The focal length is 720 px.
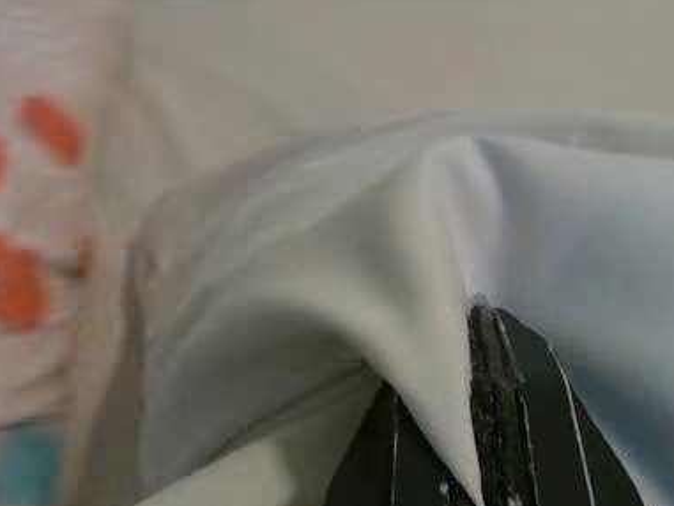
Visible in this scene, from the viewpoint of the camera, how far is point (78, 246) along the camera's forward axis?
52.9cm

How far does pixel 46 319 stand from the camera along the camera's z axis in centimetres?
46.4

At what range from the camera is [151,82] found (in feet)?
2.478

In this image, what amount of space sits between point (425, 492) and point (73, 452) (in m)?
0.428

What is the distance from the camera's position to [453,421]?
0.255 ft

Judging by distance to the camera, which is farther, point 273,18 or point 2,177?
point 273,18

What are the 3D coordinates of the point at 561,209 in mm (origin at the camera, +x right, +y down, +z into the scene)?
(35, -7, 111)

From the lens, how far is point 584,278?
10.2 centimetres

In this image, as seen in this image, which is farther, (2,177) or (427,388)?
(2,177)

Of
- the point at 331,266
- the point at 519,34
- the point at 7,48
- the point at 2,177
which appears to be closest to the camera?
the point at 331,266

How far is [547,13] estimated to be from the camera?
0.889 meters

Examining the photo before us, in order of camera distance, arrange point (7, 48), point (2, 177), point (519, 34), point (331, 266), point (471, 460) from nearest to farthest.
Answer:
point (471, 460)
point (331, 266)
point (2, 177)
point (7, 48)
point (519, 34)

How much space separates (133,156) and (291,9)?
1.048 ft

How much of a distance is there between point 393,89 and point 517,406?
0.714m

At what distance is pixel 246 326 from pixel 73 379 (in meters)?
0.404

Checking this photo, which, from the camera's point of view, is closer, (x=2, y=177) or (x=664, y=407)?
(x=664, y=407)

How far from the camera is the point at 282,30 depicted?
2.728 feet

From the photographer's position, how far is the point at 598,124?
6.47 inches

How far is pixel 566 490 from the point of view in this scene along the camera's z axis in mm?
71

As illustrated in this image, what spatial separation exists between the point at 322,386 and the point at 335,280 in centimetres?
1.6

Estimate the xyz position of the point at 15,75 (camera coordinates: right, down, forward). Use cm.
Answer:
(-24.9, -13.8, 55.8)

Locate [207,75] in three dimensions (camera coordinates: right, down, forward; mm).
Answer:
(-138, -192, 768)

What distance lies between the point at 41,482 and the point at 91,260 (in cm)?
18.9
